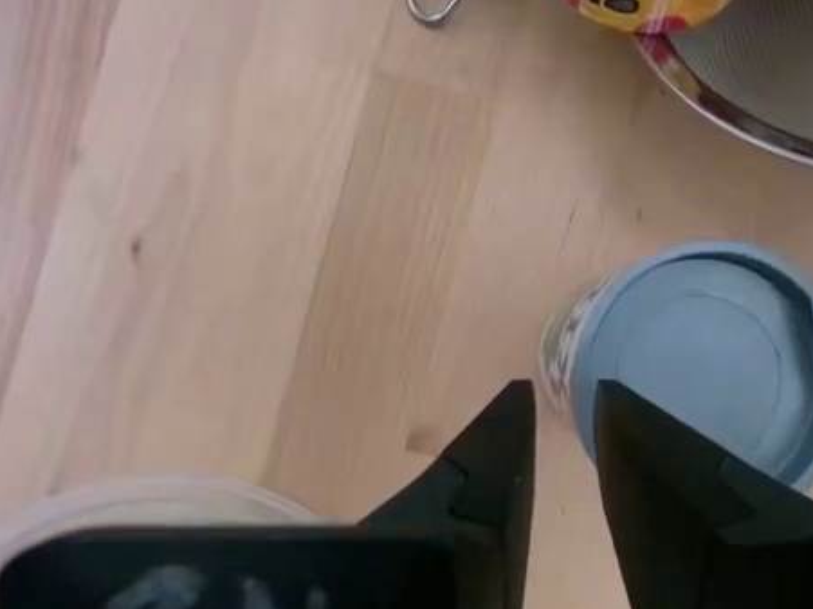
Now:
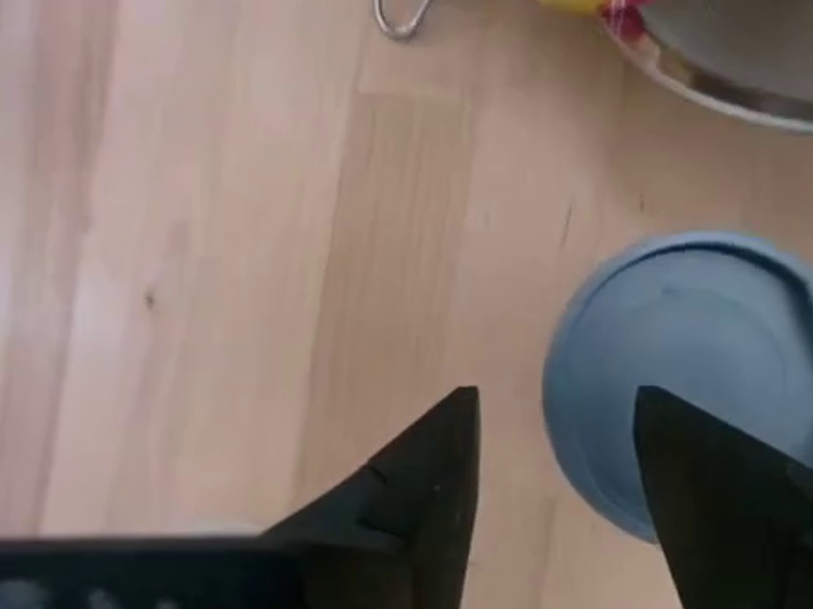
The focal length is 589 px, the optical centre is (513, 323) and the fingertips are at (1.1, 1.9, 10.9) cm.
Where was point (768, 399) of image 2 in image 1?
[763, 399]
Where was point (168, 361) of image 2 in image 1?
[149, 314]
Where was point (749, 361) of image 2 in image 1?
[749, 364]
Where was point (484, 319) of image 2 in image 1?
[480, 306]
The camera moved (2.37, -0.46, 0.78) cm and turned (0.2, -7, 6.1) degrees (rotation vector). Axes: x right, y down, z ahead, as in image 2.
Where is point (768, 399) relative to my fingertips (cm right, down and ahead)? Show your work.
In image 1: (763, 399)
Lens distortion: small
Without the rotation = (763, 399) rotated by (-0.2, 7, -6.1) degrees = (860, 373)
Shift in x = 860 - 768 = 92 px
Pixels from centre = 860 - 513 = 347 px
Depth = (focal length * move right - pixels from centre * move ahead) / shift = (589 * 2.37 - 347 * 0.78) / 92 = (1395.93 - 270.66) / 92 = 1125.27 / 92 = 12.2 cm
Right of the camera = (x - centre x) * depth / focal length = (768 - 513) * 12.2 / 589 = 5.3 cm
Down from the camera = (y - centre y) * depth / focal length = (399 - 323) * 12.2 / 589 = 1.6 cm
Offset = (right, down, depth) - fingertips = (5.3, 1.6, 12.2) - (1.1, 1.9, 10.9) = (4.2, -0.3, 1.3) cm
Between the fingers? maybe
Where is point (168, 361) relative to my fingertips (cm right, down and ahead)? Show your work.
In image 1: (149, 314)
Lens distortion: small
Without the rotation = (149, 314) rotated by (-0.2, 7, -6.1) degrees = (243, 349)
Shift in x = 243 - 168 = 75 px
Pixels from centre = 243 - 513 = -270 px
Depth = (focal length * move right - pixels from centre * move ahead) / shift = (589 * 2.37 - (-270) * 0.78) / 75 = (1395.93 - (-210.6)) / 75 = 1606.53 / 75 = 21.4 cm
Right of the camera: about -12.7 cm
Down from the camera: about 1.4 cm
Offset = (right, down, depth) - fingertips = (-12.7, 1.4, 21.4) - (1.1, 1.9, 10.9) = (-13.8, -0.5, 10.5) cm
Between the fingers? no
